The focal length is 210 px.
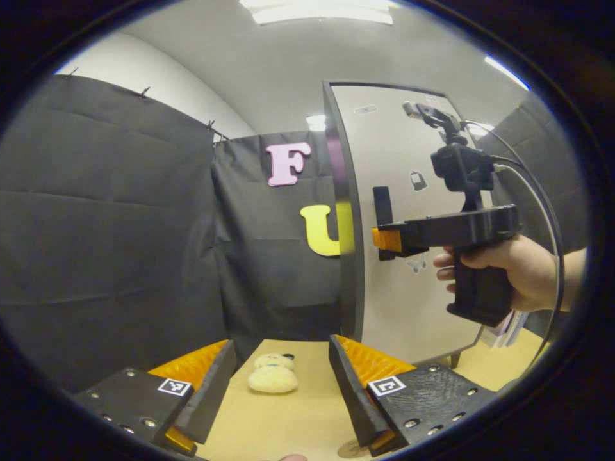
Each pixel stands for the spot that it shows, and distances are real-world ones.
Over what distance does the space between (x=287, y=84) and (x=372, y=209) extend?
103.66 inches

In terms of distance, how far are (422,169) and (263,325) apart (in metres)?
1.092

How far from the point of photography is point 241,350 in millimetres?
1011

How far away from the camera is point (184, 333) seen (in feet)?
2.321

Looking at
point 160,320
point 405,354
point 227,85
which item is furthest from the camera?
point 227,85

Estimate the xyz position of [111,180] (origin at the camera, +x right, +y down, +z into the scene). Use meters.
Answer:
(-0.701, -0.220, 0.469)

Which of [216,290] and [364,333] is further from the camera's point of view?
[216,290]

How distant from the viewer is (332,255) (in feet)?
3.449

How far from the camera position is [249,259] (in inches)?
40.73

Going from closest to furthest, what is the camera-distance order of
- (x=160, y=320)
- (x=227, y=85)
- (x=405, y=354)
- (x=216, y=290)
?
(x=405, y=354) → (x=160, y=320) → (x=216, y=290) → (x=227, y=85)

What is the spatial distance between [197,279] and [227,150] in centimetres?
92.7

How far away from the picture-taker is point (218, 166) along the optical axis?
111.0 cm

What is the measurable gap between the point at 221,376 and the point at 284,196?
1.099 m

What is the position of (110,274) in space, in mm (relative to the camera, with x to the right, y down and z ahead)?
(-660, 174, 438)

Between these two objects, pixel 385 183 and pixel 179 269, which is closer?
pixel 385 183

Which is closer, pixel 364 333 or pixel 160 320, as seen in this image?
pixel 364 333

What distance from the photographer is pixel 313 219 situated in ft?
3.565

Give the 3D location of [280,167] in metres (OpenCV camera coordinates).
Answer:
(-0.153, -0.439, 1.191)

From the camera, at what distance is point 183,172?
34.60 inches

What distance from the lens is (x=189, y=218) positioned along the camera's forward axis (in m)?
0.904

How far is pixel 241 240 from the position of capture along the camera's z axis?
1.044 metres

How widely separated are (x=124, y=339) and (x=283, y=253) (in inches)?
34.68

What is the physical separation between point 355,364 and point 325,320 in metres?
1.020
